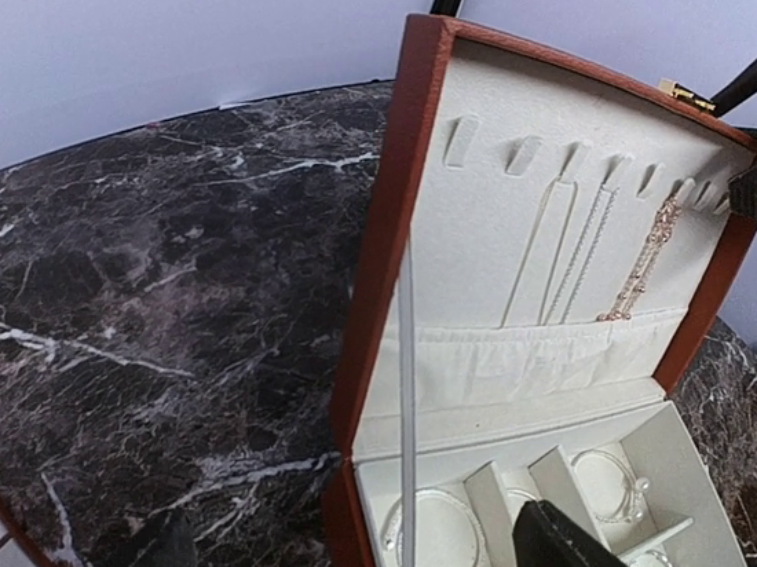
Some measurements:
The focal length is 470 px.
> Along the approach direction, how far must the gripper still advance to reach the open jewelry box at [392, 269]?
7.5 cm
> Which way is the open jewelry box at [392, 269] from the gripper, left or right?
Right
> In the eye-in-hand camera, how far vertically is the open jewelry box at [392, 269] from the gripper's approach line?
Up by 3.1 cm
